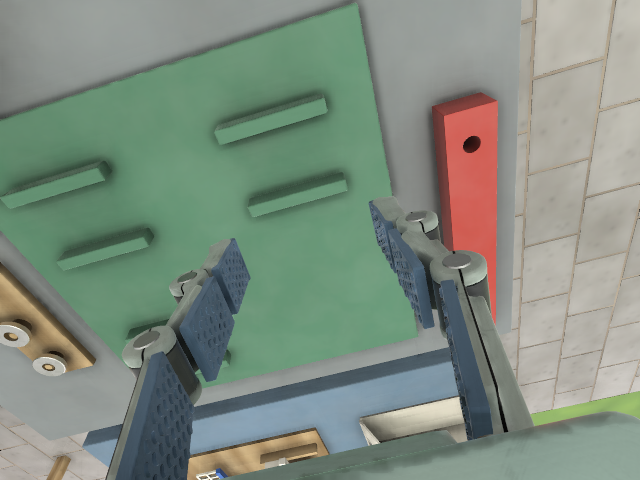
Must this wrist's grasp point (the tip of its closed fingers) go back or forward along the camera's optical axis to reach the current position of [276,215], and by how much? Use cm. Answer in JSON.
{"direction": "forward", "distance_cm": 18.3}

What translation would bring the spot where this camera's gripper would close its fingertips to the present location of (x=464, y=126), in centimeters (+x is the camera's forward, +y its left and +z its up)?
(12.3, -12.0, 9.8)

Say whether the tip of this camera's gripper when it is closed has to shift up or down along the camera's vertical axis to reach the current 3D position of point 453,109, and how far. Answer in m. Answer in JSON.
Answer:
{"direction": "up", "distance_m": 0.112}

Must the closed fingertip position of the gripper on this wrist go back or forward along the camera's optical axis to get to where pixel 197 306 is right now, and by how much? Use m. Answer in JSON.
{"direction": "back", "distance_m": 0.041}

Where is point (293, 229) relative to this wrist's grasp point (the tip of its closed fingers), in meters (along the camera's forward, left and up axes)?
(0.193, 0.020, 0.018)

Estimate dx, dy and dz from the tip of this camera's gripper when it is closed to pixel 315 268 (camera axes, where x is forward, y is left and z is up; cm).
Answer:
(22.3, -0.1, -2.2)

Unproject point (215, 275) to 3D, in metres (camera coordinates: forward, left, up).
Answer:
(0.157, 0.044, -0.015)

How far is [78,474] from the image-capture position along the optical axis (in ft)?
6.65

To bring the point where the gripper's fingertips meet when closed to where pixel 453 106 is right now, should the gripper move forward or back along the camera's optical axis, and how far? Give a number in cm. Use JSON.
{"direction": "forward", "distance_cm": 12.8}

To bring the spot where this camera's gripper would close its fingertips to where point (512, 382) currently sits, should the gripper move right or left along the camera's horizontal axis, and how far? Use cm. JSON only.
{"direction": "right", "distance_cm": 4.5}

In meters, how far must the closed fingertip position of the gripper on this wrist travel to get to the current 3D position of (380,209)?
0.04

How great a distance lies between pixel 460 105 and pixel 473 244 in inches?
5.29

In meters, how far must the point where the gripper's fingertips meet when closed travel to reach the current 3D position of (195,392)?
0.07

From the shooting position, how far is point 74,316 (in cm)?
41.4

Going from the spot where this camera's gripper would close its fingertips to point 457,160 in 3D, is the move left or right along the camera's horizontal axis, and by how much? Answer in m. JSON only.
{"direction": "right", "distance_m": 0.121}

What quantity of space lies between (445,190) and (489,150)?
0.05 m

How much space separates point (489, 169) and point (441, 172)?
0.04m

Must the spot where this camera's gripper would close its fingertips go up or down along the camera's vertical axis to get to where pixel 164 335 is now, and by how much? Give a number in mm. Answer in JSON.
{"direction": "down", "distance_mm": 22}

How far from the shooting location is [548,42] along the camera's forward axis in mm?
975

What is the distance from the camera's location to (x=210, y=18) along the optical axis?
26.6 centimetres
